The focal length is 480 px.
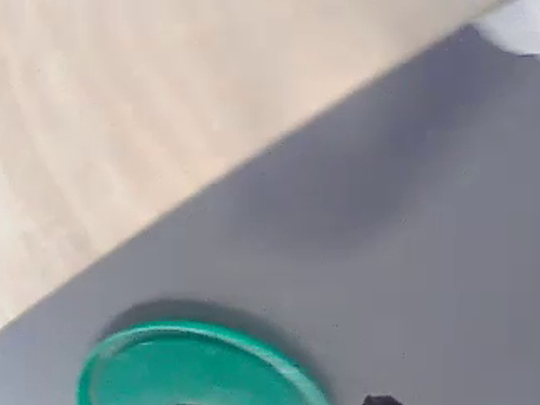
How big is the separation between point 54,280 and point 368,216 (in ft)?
0.332

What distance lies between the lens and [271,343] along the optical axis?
0.445 feet

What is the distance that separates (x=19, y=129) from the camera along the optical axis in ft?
0.434

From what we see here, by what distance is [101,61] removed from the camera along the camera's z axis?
0.431 feet

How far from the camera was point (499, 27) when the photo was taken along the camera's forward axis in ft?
0.428

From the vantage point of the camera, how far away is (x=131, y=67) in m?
0.131

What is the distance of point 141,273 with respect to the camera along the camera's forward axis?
0.134 meters

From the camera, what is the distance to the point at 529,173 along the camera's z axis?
13.3 cm

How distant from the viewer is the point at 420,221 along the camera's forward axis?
0.438ft

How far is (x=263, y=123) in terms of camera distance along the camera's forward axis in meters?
0.132

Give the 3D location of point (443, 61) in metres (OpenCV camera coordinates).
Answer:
(0.052, -0.042, 0.131)

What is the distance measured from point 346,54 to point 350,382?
0.100 meters

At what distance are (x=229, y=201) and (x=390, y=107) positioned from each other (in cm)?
5.3

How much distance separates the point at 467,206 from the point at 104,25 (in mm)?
126

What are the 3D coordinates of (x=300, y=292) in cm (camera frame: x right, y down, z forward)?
(0.8, 2.6, 13.4)

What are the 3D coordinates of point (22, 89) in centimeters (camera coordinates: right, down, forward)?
(-8.5, -3.6, 13.2)

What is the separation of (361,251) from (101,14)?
109 mm

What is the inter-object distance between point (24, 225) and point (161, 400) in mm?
73
